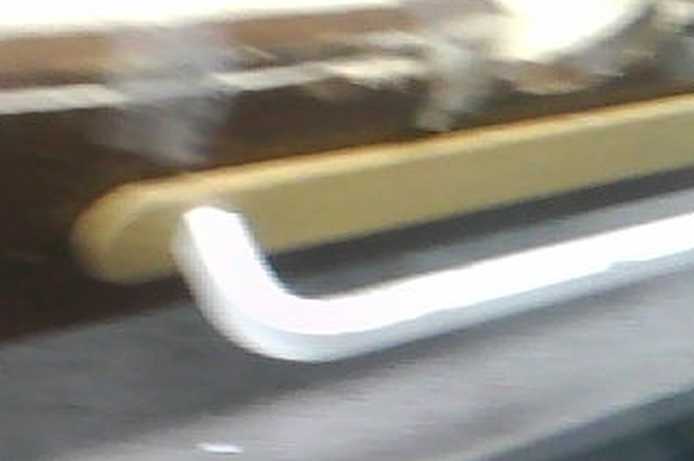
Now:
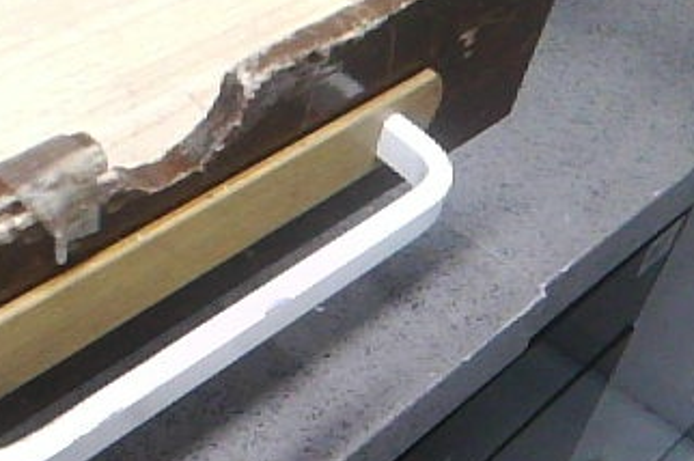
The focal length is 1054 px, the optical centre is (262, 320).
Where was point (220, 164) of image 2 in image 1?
[602, 92]
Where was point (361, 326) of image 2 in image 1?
[570, 317]
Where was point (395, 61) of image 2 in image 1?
out of view
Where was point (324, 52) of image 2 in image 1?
out of view
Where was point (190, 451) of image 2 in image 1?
[367, 375]
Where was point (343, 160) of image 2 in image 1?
out of view
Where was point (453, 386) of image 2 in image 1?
[640, 413]
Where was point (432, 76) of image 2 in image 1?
out of view
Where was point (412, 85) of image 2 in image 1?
out of view
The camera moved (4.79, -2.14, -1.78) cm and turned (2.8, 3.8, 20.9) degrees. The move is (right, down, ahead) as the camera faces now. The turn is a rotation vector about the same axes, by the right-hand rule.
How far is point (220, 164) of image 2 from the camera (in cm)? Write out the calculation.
In image 1: (602, 92)
Lens distortion: small
Corrected for the turn = (602, 92) rotated by (-2.8, -3.8, -20.9) degrees = (433, 57)
Disparity in x = 433 − 220 = 213 px
Pixels from centre = 433 − 262 = 171 px
Depth = (focal length × move right − pixels from centre × move ahead) ÷ disparity = (1054 × 4.79 − 171 × (-1.78)) ÷ 213 = (5048.66 − (-304.38)) ÷ 213 = 5353.04 ÷ 213 = 25.1 cm
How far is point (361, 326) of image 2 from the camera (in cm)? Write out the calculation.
In image 1: (570, 317)
Lens distortion: small
Corrected for the turn = (570, 317) rotated by (-2.8, -3.8, -20.9) degrees = (485, 272)
Disparity in x = 485 − 361 = 124 px
Pixels from centre = 485 − 262 = 223 px
Depth = (focal length × move right − pixels from centre × move ahead) ÷ disparity = (1054 × 4.79 − 223 × (-1.78)) ÷ 124 = (5048.66 − (-396.94)) ÷ 124 = 5445.6 ÷ 124 = 43.9 cm
